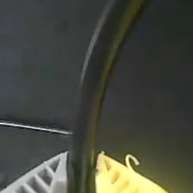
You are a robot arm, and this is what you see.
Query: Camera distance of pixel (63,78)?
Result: In this image, the depth of pixel (63,78) is roughly 0.238 metres.
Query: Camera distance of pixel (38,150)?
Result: In this image, the depth of pixel (38,150) is roughly 0.236 metres.
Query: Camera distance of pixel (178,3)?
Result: In this image, the depth of pixel (178,3) is roughly 0.238 metres.
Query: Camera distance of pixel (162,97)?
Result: In this image, the depth of pixel (162,97) is roughly 0.235 metres.
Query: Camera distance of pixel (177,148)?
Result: In this image, the depth of pixel (177,148) is roughly 0.232 metres.
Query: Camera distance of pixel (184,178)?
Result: In this image, the depth of pixel (184,178) is roughly 0.231 metres.
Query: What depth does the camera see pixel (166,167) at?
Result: Pixel (166,167) sits 0.232 metres from the camera.
